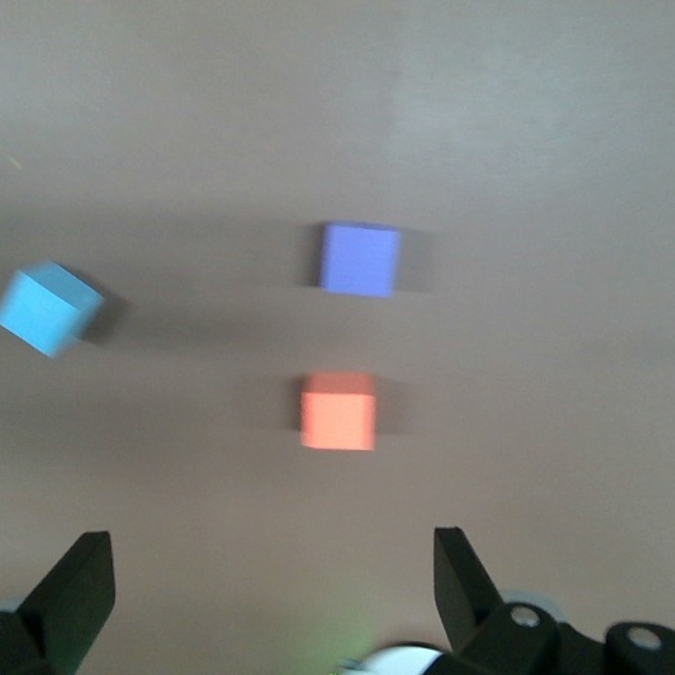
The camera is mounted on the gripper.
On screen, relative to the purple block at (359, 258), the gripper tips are lower.
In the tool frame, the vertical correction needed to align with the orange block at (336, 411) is 0.05 m down.
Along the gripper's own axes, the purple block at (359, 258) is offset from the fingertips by 0.06 m right, 0.09 m up and 0.34 m forward.
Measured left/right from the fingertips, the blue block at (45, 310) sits 0.24 m left.
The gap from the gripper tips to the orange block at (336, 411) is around 0.37 m.
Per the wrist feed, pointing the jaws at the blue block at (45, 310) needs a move up.
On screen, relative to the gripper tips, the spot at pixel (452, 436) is higher.
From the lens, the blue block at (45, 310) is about 0.52 m away.
